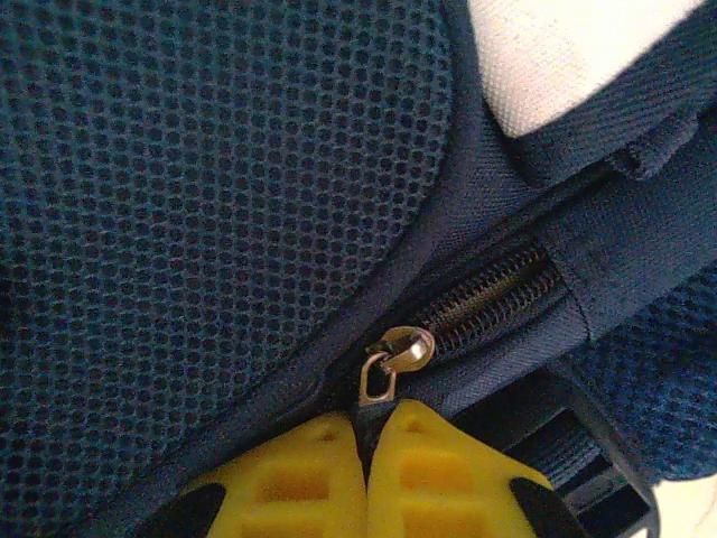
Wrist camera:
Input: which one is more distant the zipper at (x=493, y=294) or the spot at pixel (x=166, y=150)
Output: the zipper at (x=493, y=294)
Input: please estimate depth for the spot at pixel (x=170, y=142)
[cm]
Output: around 6.8 centimetres
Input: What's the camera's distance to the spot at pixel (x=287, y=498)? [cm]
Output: around 6.7 centimetres
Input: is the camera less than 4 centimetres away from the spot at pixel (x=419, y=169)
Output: no
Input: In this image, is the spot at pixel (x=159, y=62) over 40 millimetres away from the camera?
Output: yes
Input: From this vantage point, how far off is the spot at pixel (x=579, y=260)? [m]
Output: around 0.091 metres
